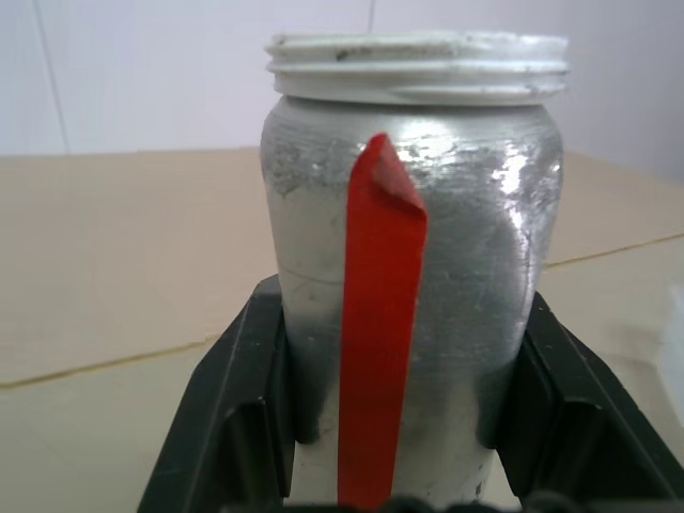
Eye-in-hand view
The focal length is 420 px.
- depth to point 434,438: 6.6cm
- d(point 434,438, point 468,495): 2.1cm
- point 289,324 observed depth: 6.8cm
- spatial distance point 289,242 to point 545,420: 4.5cm
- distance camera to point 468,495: 7.7cm
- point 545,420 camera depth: 6.1cm
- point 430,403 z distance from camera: 6.2cm
